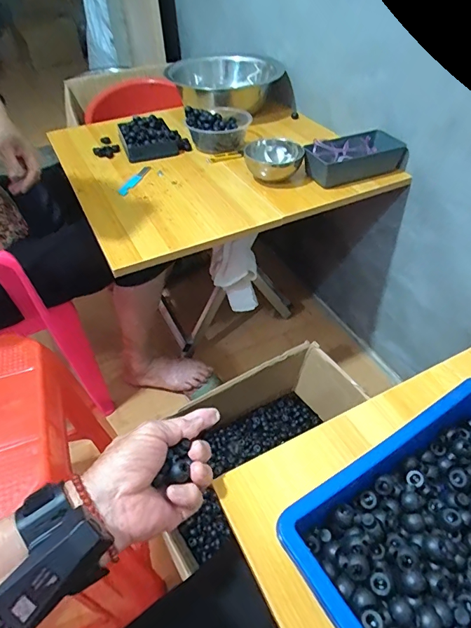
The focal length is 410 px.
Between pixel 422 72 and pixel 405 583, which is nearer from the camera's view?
pixel 405 583

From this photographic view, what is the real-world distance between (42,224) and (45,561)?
0.974 m

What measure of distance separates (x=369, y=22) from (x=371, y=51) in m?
0.048

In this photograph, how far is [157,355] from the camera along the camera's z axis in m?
1.015

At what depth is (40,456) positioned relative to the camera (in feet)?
1.508

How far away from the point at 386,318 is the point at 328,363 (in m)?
0.256

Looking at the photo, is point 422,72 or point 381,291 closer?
point 422,72

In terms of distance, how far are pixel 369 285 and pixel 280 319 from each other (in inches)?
11.60

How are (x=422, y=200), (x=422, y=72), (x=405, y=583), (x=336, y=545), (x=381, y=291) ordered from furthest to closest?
1. (x=381, y=291)
2. (x=422, y=200)
3. (x=422, y=72)
4. (x=336, y=545)
5. (x=405, y=583)

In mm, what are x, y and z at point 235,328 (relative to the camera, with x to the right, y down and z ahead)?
(1, 42, 1199)

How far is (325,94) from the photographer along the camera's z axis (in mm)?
935

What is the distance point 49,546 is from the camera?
0.832ft

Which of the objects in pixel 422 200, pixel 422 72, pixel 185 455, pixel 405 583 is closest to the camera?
pixel 405 583

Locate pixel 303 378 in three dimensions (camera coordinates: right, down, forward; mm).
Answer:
(152, 146, 928)

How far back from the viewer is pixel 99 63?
6.457ft

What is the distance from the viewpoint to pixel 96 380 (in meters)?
1.058

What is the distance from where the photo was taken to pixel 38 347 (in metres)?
0.557

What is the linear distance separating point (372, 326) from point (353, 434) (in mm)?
707

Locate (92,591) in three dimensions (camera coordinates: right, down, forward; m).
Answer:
(-0.205, 0.397, 0.590)

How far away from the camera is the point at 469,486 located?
35.5cm

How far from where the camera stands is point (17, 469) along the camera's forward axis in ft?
1.475

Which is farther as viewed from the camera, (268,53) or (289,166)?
(268,53)

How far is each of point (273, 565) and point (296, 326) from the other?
90.2 cm
